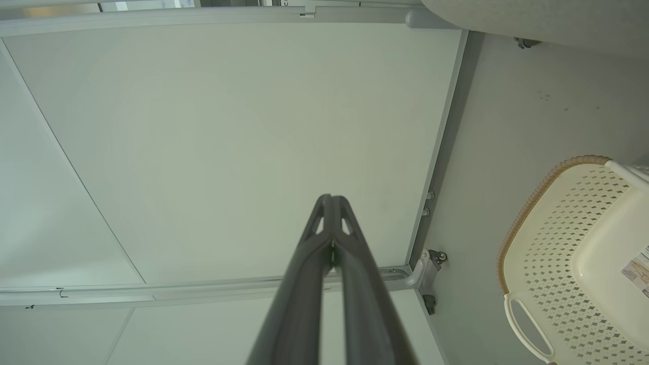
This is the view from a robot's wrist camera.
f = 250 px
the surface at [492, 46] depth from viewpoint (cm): 66.1
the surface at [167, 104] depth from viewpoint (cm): 70.8
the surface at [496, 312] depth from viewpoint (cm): 70.9
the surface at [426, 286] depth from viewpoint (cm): 114.1
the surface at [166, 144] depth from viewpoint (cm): 77.6
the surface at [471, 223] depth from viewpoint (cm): 80.8
